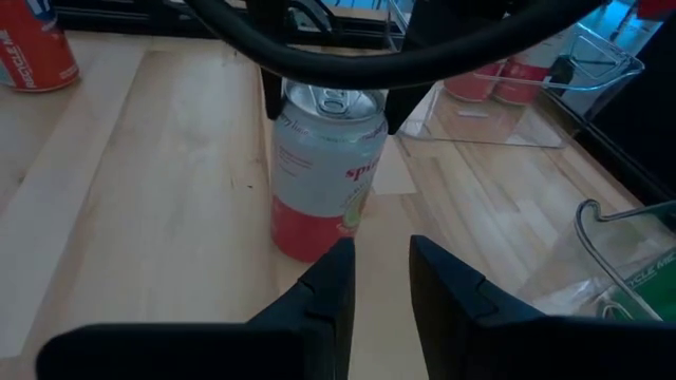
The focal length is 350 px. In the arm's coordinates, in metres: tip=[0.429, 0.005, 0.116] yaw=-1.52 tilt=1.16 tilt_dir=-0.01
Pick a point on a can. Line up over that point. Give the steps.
Can: pixel (321, 168)
Where the gripper would land: below the picture
Error right in the picture ≈ -0.017 m
Error up in the picture ≈ 0.072 m
Picture right, in the arm's axes = (cos(yaw), sin(yaw)) = (cos(-1.52), sin(-1.52)) = (0.051, -0.999)
Picture up, in the arm's axes = (-sin(yaw), cos(yaw)) = (0.999, 0.051)
Move = error right × picture right + error up × picture up = -0.017 × (0.051, -0.999) + 0.072 × (0.999, 0.051) = (0.071, 0.021) m
Target = tip + move = (0.429, 0.005) + (0.071, 0.021) = (0.500, 0.026) m
Length of the move = √(0.071² + 0.021²) = 0.074 m
Already lined up (within 0.02 m)? 0.074 ≥ 0.02, so no
